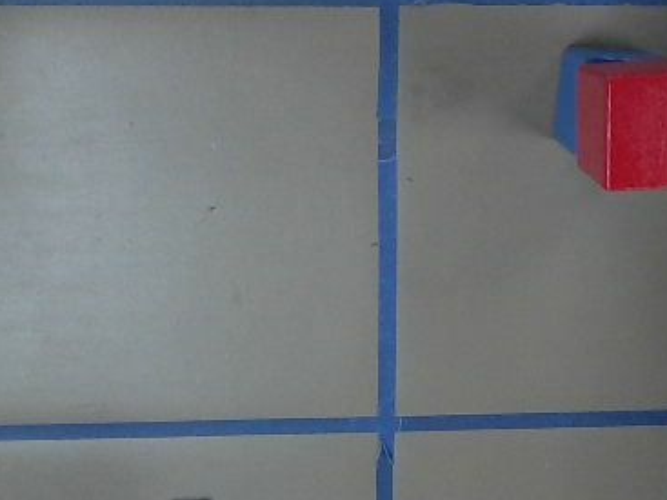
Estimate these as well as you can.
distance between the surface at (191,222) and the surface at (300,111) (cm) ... 8
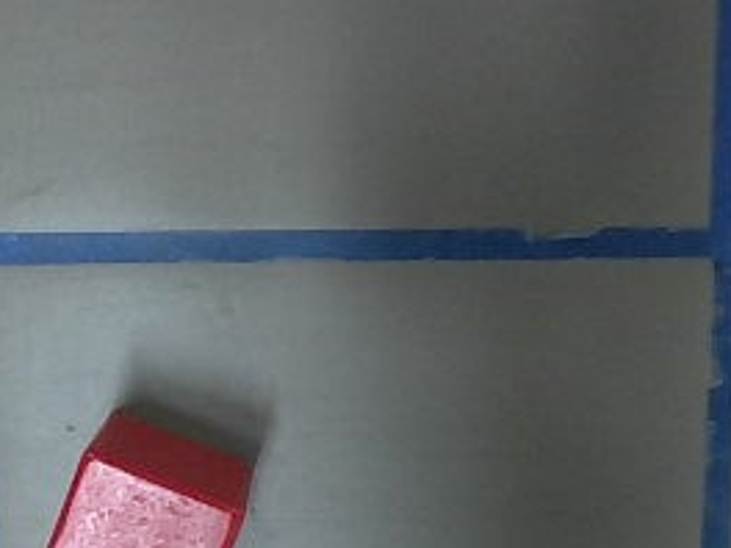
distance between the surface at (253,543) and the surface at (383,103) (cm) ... 14
